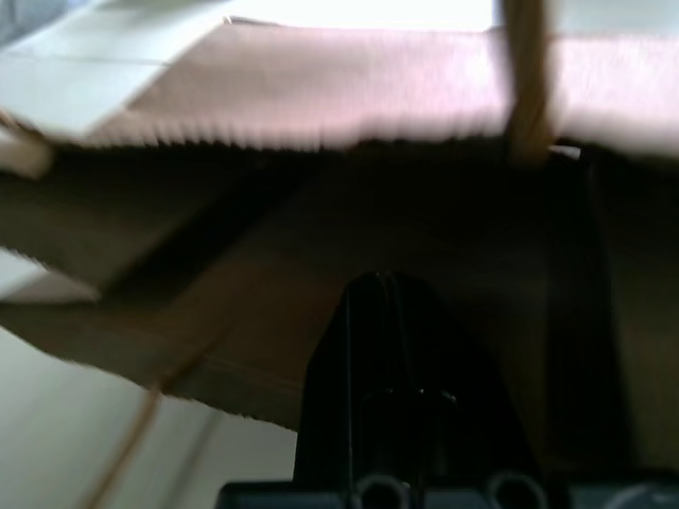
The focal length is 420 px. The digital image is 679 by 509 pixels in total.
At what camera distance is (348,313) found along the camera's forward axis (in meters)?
0.077

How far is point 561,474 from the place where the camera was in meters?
0.052

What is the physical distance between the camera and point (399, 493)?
2.16 inches

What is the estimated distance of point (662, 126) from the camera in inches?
5.26
